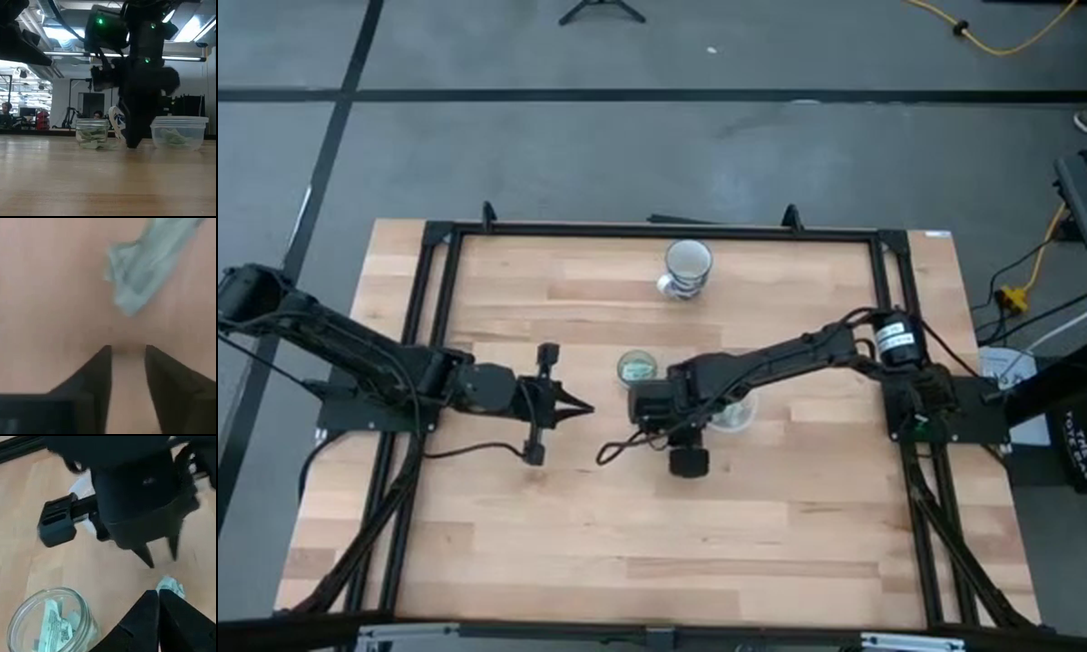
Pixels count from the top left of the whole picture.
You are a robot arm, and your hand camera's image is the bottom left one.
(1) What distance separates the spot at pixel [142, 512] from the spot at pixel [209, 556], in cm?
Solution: 13.9 cm
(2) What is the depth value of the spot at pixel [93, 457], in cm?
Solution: 13.5 cm
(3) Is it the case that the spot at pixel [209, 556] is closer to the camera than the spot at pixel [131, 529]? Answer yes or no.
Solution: no
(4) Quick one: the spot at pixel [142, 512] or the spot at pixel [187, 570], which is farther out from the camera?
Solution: the spot at pixel [187, 570]
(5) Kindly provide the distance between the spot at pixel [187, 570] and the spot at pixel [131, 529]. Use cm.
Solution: 12.2 cm
